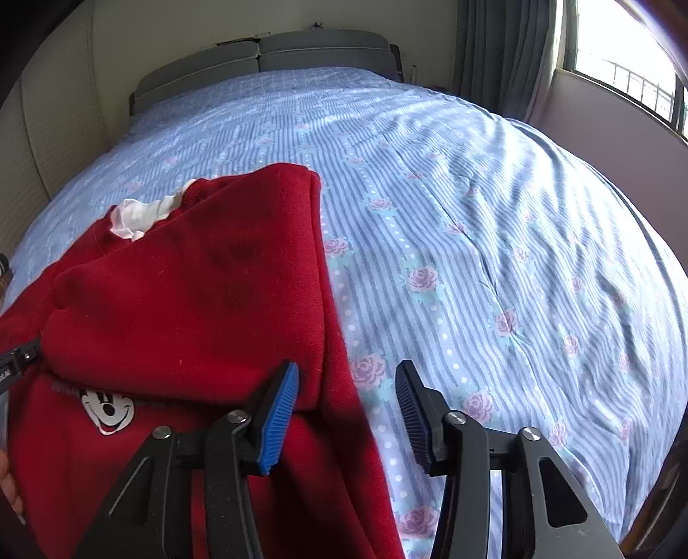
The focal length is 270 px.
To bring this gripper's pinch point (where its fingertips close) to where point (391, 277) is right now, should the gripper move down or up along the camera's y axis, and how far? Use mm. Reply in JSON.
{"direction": "up", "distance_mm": 48}

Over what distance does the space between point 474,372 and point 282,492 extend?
0.384 ft

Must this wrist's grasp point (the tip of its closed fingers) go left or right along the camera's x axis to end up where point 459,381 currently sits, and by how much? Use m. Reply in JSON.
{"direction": "right", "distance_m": 0.060}

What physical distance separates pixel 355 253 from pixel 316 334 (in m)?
0.07

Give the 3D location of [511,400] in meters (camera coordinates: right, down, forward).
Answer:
(0.095, 0.061, 0.123)

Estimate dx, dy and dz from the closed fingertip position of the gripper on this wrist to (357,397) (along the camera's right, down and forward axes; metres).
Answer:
(0.003, 0.010, -0.015)

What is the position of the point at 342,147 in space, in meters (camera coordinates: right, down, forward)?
(-0.006, -0.178, 0.284)

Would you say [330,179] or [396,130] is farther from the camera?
[396,130]

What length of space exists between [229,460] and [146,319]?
11.4cm

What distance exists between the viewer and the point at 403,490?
97 millimetres

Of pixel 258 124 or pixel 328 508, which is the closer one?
pixel 328 508

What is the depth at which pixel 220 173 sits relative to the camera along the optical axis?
0.24 meters

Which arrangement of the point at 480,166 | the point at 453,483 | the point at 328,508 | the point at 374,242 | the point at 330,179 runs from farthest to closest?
the point at 480,166, the point at 330,179, the point at 374,242, the point at 328,508, the point at 453,483

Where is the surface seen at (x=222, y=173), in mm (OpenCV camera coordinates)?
(-137, -134, 245)

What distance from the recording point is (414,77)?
1.54m

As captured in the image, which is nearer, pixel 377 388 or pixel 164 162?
pixel 377 388

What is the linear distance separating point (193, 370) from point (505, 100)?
1.98m

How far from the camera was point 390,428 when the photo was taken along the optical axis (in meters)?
0.12

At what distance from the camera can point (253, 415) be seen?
76mm

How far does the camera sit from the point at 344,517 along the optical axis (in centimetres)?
8.0

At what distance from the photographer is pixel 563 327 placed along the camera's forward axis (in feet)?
0.49

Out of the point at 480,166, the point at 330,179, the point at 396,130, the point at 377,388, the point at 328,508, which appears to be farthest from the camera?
the point at 396,130

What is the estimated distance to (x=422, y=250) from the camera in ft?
0.59

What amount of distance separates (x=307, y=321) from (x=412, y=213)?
137 millimetres

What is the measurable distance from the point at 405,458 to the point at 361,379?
0.05 m

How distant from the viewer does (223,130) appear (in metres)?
0.36

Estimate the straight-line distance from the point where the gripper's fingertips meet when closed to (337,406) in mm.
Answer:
25
